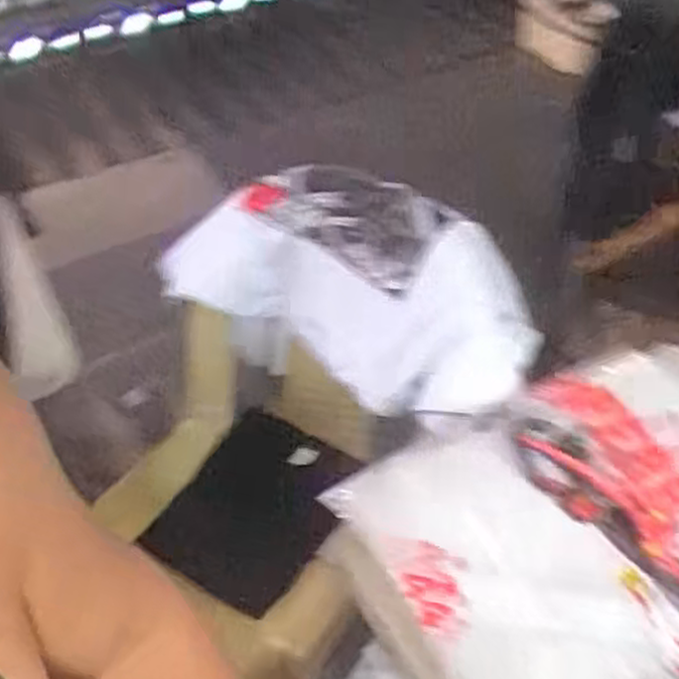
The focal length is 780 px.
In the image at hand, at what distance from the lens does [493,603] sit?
71.4 cm

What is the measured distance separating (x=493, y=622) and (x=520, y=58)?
2.074ft

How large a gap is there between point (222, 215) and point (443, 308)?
34.7 cm

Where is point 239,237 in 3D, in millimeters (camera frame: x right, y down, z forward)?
(-144, -146, 1139)

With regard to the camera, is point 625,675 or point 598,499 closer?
point 625,675

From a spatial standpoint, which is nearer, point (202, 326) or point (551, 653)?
point (551, 653)

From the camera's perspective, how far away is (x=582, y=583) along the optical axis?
0.73m

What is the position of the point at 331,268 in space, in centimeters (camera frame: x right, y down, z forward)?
(-1.2, -9.9, 110.3)

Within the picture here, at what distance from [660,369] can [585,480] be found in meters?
0.21

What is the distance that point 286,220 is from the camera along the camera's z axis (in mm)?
1120

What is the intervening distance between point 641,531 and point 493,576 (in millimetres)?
171

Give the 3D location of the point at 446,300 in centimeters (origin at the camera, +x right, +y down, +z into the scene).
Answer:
(13.9, -5.1, 102.8)

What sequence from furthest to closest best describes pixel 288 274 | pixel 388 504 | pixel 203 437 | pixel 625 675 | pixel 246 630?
1. pixel 203 437
2. pixel 288 274
3. pixel 246 630
4. pixel 388 504
5. pixel 625 675

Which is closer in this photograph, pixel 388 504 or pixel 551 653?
pixel 551 653

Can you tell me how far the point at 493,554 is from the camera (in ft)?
2.46

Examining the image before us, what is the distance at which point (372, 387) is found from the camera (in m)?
1.15

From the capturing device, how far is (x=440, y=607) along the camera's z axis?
2.337 feet

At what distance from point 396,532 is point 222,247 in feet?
1.85

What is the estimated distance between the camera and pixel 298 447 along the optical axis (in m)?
1.23

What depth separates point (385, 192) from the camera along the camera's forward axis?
3.494 feet

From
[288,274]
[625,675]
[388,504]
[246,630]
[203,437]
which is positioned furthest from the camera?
[203,437]

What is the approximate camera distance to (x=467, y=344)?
103.8cm

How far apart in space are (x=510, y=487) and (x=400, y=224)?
15.81 inches
